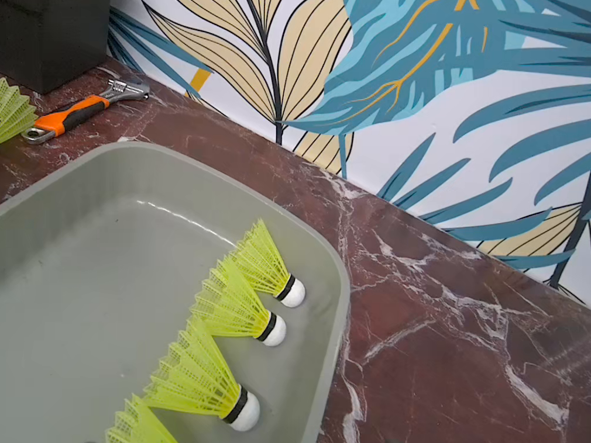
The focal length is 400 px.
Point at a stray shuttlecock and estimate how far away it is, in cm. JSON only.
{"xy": [192, 384], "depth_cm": 26.0}
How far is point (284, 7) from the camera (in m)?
0.511
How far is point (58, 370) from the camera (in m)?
0.282
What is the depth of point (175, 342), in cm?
31.5
